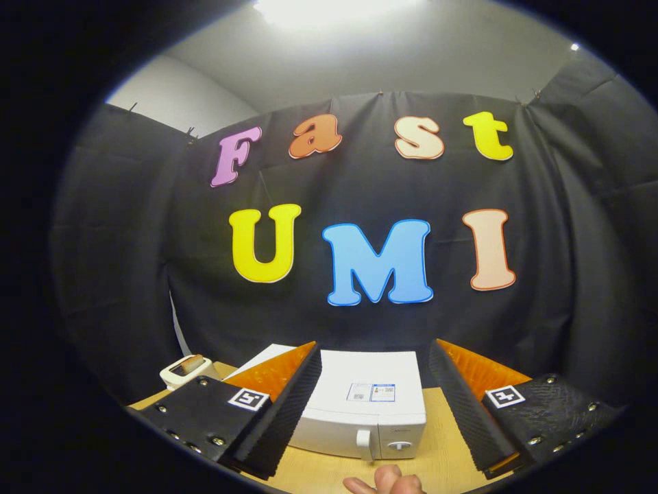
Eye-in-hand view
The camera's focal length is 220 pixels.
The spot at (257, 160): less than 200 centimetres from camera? Yep.
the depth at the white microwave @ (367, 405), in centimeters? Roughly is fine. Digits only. 28
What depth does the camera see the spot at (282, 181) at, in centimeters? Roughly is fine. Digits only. 80
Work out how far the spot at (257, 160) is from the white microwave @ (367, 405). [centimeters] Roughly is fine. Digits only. 98
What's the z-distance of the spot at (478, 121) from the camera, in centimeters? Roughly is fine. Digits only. 59
